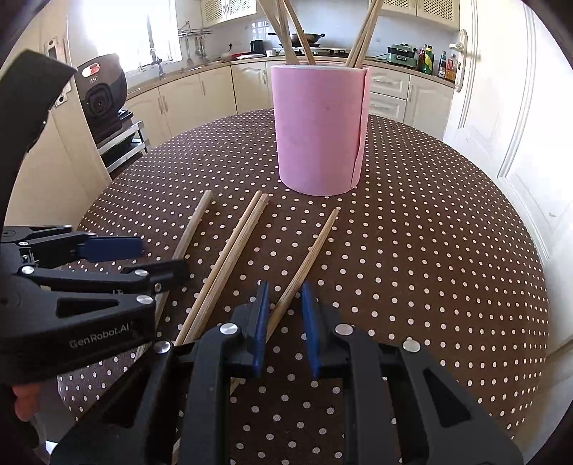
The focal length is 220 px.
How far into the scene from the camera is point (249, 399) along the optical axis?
9.1 centimetres

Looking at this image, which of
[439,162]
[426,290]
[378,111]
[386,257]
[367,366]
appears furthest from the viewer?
[378,111]

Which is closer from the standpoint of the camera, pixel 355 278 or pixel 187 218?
pixel 355 278

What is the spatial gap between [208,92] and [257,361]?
6.794ft

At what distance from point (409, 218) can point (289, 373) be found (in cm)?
15.0

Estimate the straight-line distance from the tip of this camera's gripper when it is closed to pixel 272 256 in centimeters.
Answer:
3.2

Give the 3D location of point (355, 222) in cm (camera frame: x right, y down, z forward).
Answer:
(5.4, -0.9, 16.9)

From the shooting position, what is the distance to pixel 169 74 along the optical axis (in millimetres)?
1568

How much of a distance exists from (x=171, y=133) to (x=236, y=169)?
5.294 feet

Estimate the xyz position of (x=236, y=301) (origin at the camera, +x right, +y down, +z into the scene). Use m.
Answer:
(-0.030, 0.041, 0.130)

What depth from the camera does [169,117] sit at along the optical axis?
1335 mm

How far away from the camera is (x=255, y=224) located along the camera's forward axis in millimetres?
170

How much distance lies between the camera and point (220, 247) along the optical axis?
161mm

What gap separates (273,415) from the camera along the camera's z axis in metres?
0.08

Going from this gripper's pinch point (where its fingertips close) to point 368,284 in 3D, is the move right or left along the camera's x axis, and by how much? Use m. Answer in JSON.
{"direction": "right", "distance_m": 0.051}

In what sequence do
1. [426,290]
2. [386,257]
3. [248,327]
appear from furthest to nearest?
[386,257] > [426,290] > [248,327]

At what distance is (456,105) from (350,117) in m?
0.73

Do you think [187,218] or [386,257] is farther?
[187,218]

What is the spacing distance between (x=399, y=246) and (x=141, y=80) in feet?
7.76

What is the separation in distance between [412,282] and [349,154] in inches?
4.25

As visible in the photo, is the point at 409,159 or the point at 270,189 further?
the point at 409,159

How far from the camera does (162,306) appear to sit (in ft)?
0.41

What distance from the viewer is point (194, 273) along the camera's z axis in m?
0.15

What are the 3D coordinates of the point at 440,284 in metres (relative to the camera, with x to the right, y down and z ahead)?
(0.108, 0.035, 0.125)

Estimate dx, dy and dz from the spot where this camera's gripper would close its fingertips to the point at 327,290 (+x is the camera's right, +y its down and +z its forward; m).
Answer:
(0.024, -0.002, 0.003)

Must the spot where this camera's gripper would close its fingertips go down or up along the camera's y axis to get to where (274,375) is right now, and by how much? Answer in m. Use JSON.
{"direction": "down", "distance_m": 0.038}

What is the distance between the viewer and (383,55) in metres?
1.36
